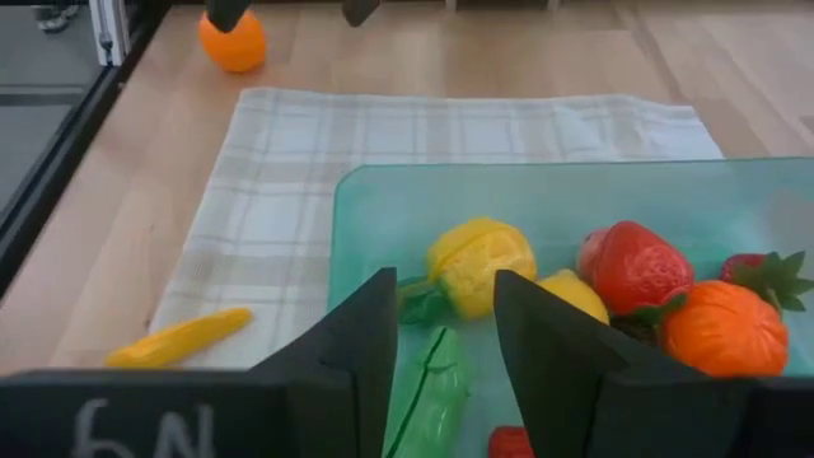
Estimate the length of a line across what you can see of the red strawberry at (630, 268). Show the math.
Actual size ≈ 4.1 cm
Edges: (599, 295), (665, 240)
Apparent size = sqrt((665 - 599)^2 + (295 - 240)^2) = 86 px
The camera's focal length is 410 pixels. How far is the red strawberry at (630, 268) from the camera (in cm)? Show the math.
Depth = focal length * actual size / apparent size = 410 * 4.1 / 86 = 19.5 cm
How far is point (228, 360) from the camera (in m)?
0.217
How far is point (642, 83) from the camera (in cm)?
35.7
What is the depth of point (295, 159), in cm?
29.9
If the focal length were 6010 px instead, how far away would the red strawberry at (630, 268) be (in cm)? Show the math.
Depth = focal length * actual size / apparent size = 6010 * 4.1 / 86 = 286.5 cm
